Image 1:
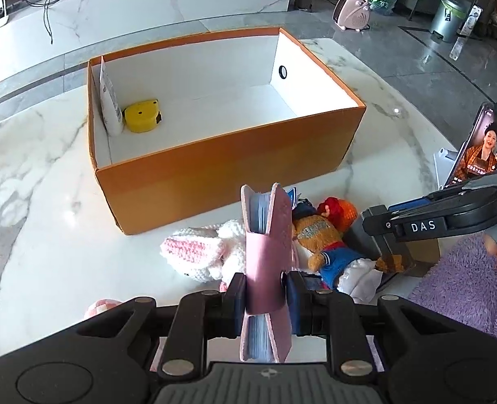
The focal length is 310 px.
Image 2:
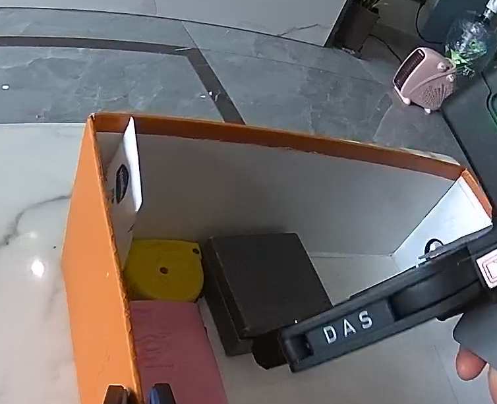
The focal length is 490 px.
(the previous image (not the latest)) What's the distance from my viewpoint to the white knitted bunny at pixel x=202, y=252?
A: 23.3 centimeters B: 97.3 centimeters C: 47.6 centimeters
A
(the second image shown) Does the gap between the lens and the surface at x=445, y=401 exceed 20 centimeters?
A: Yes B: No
A
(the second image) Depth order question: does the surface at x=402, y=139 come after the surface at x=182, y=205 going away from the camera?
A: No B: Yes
B
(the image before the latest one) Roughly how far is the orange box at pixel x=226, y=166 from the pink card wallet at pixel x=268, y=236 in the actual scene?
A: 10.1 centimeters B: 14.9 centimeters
B
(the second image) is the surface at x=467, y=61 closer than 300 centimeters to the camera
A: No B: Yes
B
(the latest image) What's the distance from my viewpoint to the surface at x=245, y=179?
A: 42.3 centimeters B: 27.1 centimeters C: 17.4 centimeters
B
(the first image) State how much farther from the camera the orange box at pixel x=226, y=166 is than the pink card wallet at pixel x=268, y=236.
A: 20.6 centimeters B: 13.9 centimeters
B
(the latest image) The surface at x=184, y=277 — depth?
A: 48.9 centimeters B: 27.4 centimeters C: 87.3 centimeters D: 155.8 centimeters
B
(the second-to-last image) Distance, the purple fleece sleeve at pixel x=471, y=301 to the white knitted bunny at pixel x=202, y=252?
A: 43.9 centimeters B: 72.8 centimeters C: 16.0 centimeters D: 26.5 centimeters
D
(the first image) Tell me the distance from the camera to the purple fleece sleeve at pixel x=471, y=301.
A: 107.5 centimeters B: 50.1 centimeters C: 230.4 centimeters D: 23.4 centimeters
D
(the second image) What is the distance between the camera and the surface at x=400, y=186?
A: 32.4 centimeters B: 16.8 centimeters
A
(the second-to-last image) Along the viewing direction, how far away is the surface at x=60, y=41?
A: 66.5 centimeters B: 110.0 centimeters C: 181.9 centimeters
B
